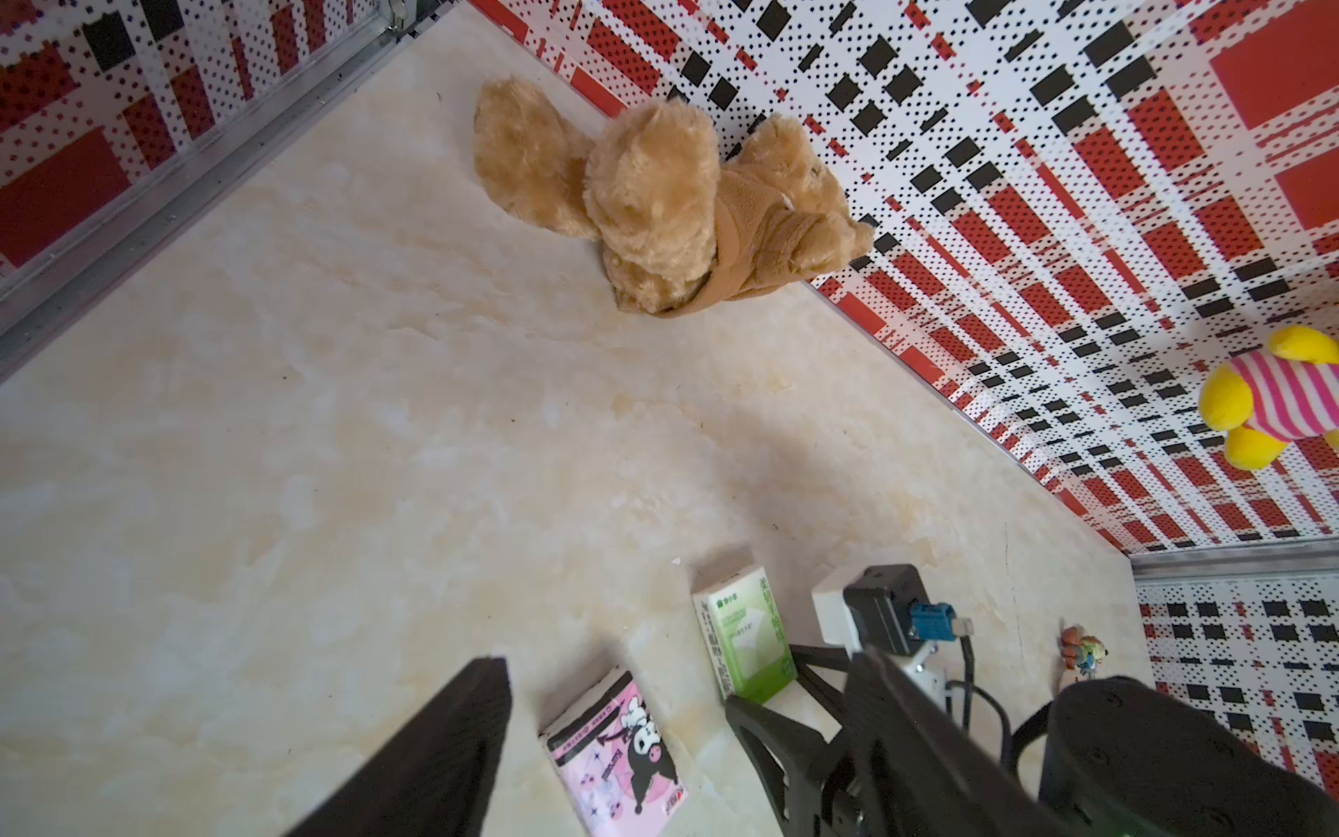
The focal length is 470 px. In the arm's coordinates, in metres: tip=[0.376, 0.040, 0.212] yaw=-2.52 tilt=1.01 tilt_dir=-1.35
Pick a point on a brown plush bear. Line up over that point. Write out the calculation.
Brown plush bear: at (662, 231)
Where the gripper would land: (477, 656)
Offset right in the picture ≈ 0.030 m
Offset up in the picture ≈ 0.175 m
Picture right, in the arm's axes = (cos(yaw), sin(yaw)) = (cos(-2.52), sin(-2.52)) = (-0.813, -0.582)
Picture up, in the arm's axes = (-sin(yaw), cos(yaw)) = (0.582, -0.813)
Move = offset right * picture right + offset up * picture up = 0.030 * (-0.813, -0.582) + 0.175 * (0.582, -0.813) = (0.077, -0.160) m
Target = tip + move = (0.376, 0.040) + (0.077, -0.160) = (0.453, -0.120) m
Distance to move = sqrt(0.077^2 + (-0.160)^2) = 0.178 m
Lined up already (within 0.02 m)? 0.178 >= 0.02, so no
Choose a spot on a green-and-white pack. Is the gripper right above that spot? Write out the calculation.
Green-and-white pack: at (736, 608)
Where the gripper would land: (477, 656)
Offset right in the picture ≈ 0.155 m
Offset up in the picture ≈ 0.026 m
Picture right, in the arm's axes = (cos(yaw), sin(yaw)) = (cos(-2.52), sin(-2.52)) = (-0.813, -0.582)
Picture up, in the arm's axes = (-sin(yaw), cos(yaw)) = (0.582, -0.813)
Move = offset right * picture right + offset up * picture up = 0.155 * (-0.813, -0.582) + 0.026 * (0.582, -0.813) = (-0.111, -0.111) m
Target = tip + move = (0.376, 0.040) + (-0.111, -0.111) = (0.265, -0.071) m
Distance to move = sqrt((-0.111)^2 + (-0.111)^2) = 0.157 m
Lined up (within 0.02 m)? 0.157 >= 0.02, so no
